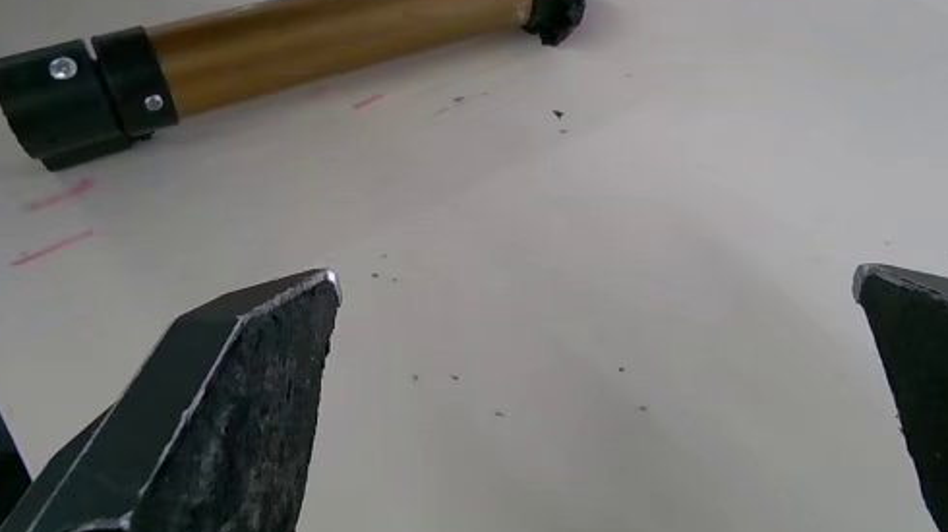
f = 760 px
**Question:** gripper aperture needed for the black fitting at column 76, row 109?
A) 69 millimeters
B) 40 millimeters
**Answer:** B

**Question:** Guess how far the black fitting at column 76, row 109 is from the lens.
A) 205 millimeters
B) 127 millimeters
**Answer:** A

